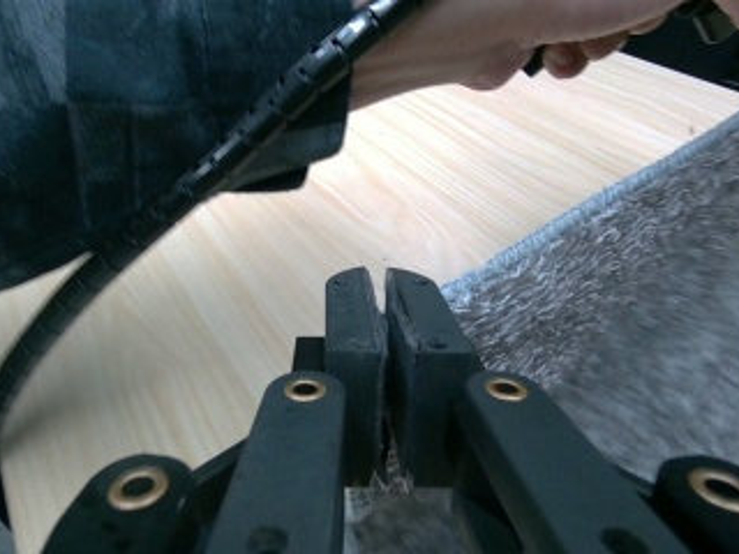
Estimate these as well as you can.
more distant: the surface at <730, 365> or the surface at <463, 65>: The surface at <730, 365>.
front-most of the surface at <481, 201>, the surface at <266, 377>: The surface at <266, 377>.
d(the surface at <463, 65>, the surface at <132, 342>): 0.207 metres.
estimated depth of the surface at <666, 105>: 0.448 metres.
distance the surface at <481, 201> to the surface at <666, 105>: 0.228 metres.
